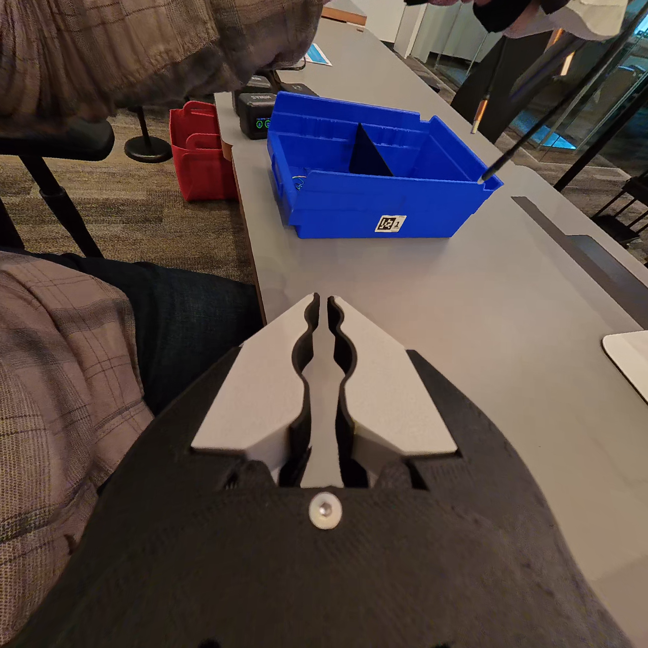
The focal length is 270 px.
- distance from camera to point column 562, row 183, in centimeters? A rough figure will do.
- ~153 centimeters
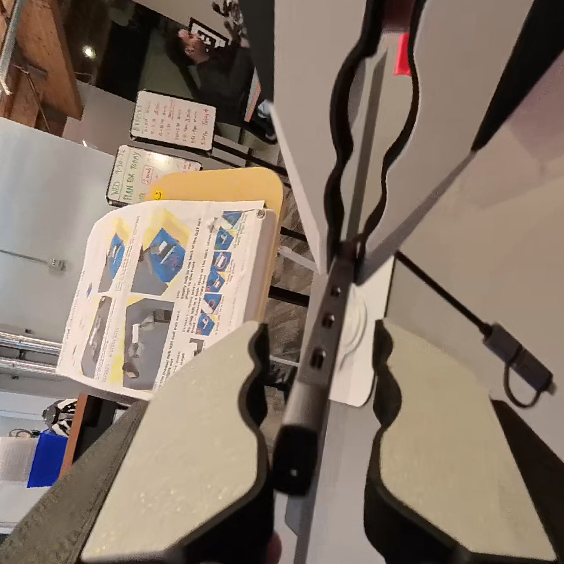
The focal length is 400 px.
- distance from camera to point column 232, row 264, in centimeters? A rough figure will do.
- ~54 centimeters
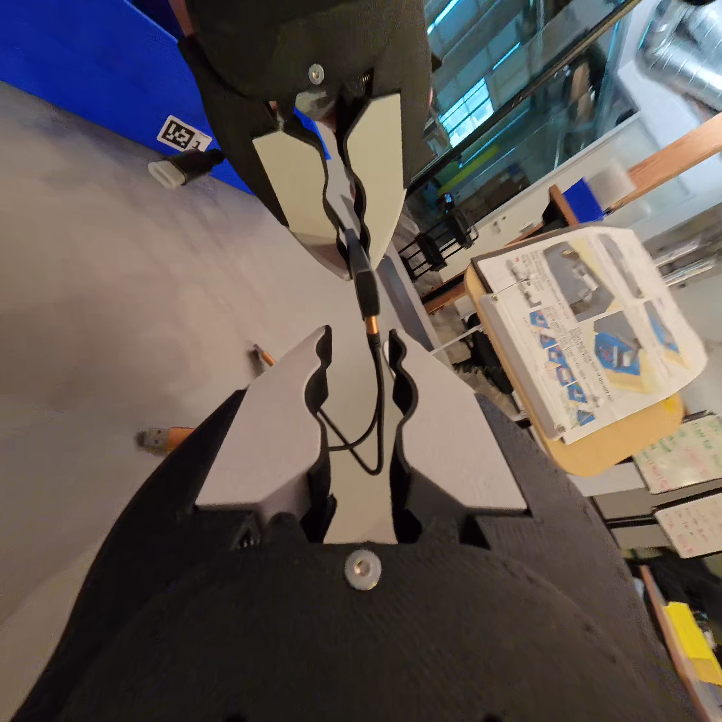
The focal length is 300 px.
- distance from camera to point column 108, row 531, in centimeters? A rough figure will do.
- ~16 centimeters
